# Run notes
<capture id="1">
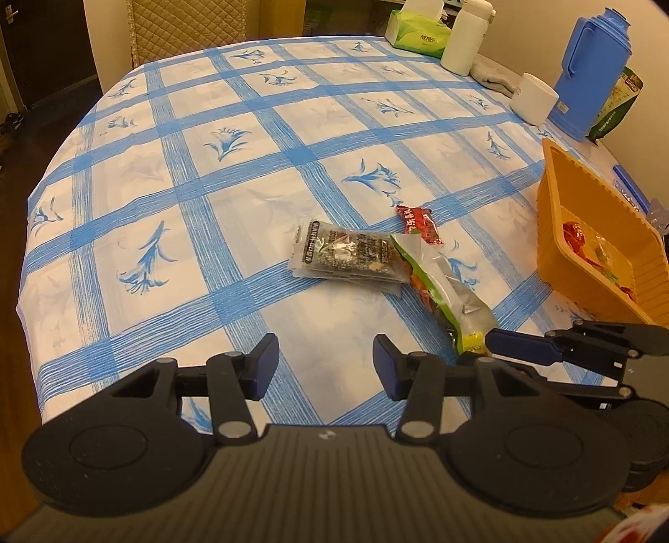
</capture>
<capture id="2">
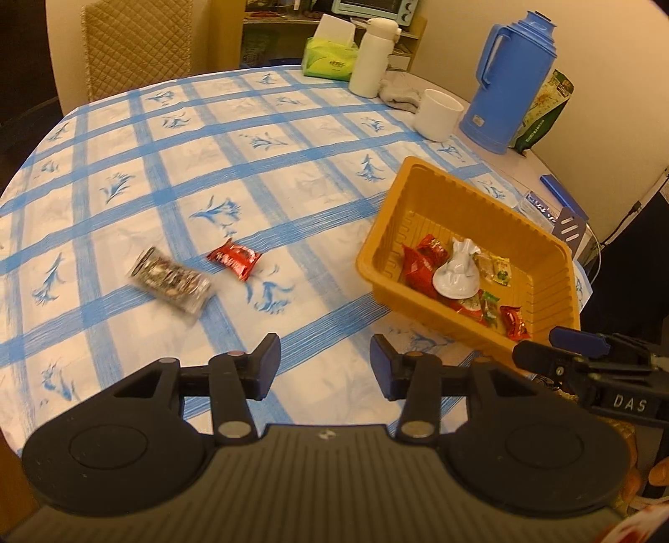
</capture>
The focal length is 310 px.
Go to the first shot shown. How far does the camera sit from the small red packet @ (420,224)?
253mm
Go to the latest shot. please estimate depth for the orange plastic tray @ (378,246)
273mm
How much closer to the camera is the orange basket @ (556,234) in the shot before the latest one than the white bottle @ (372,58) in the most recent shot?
332mm
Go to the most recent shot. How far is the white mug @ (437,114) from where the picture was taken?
501mm
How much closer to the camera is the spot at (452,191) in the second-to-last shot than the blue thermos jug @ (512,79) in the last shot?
172mm
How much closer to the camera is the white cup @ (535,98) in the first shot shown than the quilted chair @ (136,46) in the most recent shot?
348mm
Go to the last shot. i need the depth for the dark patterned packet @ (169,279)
256mm
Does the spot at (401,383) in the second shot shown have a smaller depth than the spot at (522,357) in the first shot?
yep
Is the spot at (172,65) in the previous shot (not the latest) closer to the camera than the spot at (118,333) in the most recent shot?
nope
